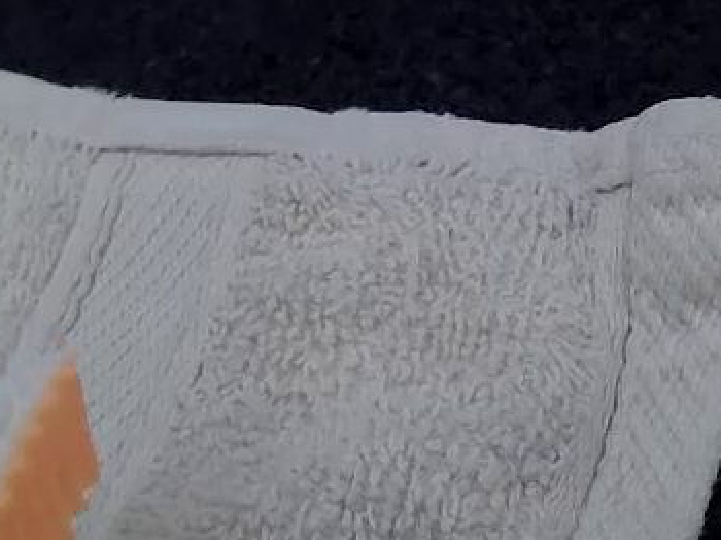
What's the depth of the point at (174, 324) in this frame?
Approximately 0.138 m.
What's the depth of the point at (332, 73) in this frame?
Approximately 0.153 m.
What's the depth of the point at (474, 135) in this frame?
Approximately 0.141 m.
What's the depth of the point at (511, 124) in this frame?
Approximately 0.141 m.
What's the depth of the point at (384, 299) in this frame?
Approximately 0.132 m.
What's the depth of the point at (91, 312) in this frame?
Approximately 0.142 m.
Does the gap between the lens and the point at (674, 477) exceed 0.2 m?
No.
